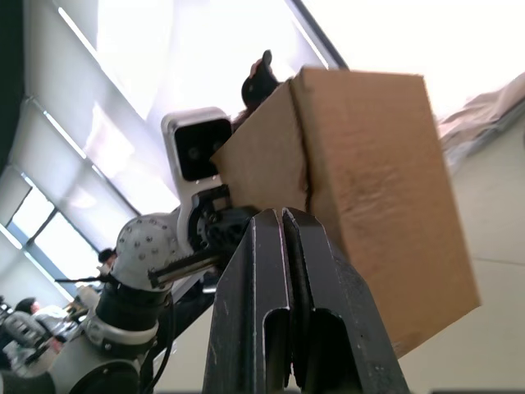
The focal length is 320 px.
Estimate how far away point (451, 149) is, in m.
0.519
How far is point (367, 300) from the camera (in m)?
0.062
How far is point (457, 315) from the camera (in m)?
0.123
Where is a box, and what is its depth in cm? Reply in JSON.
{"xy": [341, 147], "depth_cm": 10.8}
